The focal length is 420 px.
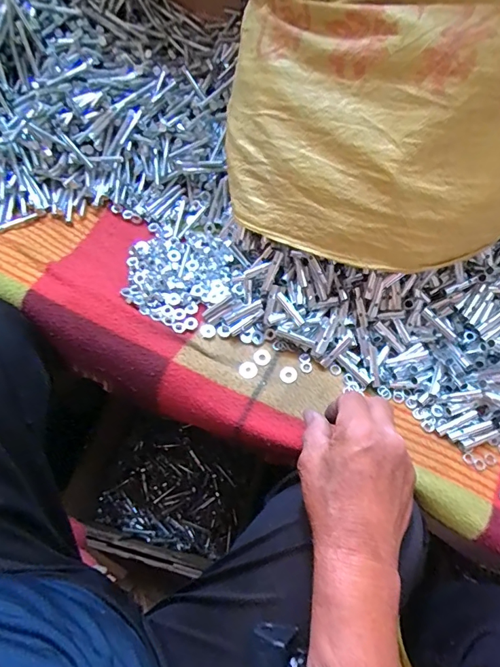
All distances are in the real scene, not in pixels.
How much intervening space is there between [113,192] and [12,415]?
0.939 feet

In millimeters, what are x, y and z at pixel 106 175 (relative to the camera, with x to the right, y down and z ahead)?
(-175, -192, 535)

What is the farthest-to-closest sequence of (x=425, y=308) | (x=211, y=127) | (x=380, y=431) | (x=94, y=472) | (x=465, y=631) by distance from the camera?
1. (x=94, y=472)
2. (x=211, y=127)
3. (x=425, y=308)
4. (x=465, y=631)
5. (x=380, y=431)

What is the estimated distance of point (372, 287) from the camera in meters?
0.44

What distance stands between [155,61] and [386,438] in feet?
1.74

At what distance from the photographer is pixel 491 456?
1.374 ft

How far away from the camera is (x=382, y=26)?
1.133 feet

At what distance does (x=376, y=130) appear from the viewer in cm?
36.6

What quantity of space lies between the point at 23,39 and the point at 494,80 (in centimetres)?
52.5

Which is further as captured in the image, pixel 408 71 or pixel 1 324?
pixel 1 324

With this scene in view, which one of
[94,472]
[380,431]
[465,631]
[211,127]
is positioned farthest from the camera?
[94,472]

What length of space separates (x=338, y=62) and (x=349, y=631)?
43.1cm

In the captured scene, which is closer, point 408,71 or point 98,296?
point 408,71

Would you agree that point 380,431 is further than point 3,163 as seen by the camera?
No

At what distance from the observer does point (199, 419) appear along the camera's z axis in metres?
0.45

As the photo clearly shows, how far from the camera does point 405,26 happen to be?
0.34 meters

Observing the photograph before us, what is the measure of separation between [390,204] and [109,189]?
0.34 metres

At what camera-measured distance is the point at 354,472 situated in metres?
0.31

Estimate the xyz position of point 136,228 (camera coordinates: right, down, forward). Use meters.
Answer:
(-0.140, -0.129, 0.535)

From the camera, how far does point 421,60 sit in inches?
13.19

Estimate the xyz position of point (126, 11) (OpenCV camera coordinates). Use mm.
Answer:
(-156, -407, 561)

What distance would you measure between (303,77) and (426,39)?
0.10m

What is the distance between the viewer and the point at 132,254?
1.675 feet
